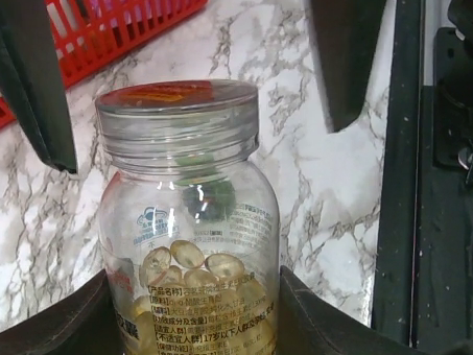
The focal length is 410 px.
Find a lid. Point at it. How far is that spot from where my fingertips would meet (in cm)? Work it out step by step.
Where the fingertips would meet: at (202, 275), depth: about 14.9 cm
Lid: at (160, 127), depth: about 8.4 cm
Ahead = object depth - fingertip depth = 8.4 - 14.9 = -6.5 cm
Right of the fingertips: about -0.6 cm
Down from the fingertips: about -3.9 cm
Straight-line distance = sqrt(ahead^2 + right^2 + down^2) = sqrt((-6.5)^2 + (-0.6)^2 + (-3.9)^2) = 7.6 cm
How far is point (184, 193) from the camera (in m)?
0.093
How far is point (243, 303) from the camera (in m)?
0.105
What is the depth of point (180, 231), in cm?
9.6
